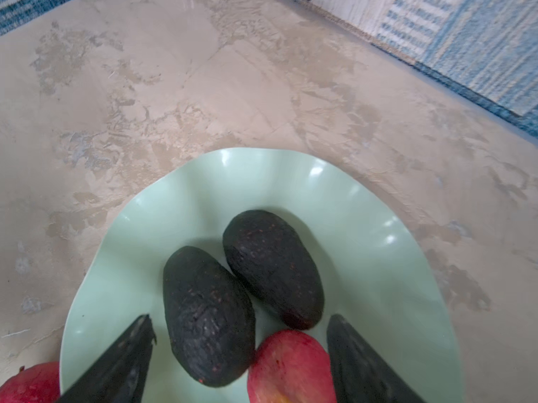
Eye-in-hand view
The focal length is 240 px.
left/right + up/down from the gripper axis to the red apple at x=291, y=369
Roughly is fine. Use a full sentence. The alignment correction needed for the red apple at x=291, y=369 in the gripper's frame is 3 centimetres right and 6 centimetres down.
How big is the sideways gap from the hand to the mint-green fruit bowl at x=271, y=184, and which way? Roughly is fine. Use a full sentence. Taken left-right from the claw, the mint-green fruit bowl at x=271, y=184 is located 3 centimetres right.
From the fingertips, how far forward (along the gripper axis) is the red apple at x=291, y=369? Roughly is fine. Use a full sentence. Along the tool axis, the red apple at x=291, y=369 sits beyond the tool tip by 2 centimetres.
